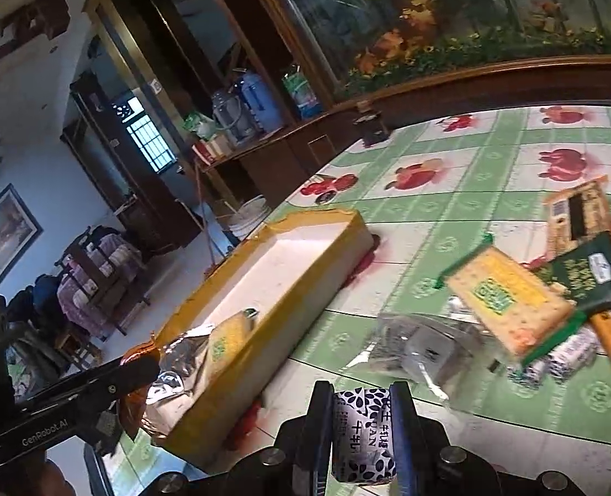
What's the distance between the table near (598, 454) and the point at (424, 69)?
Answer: ~137.5 centimetres
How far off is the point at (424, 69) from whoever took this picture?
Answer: ~116.0 centimetres
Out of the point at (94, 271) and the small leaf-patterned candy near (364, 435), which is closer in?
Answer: the small leaf-patterned candy near (364, 435)
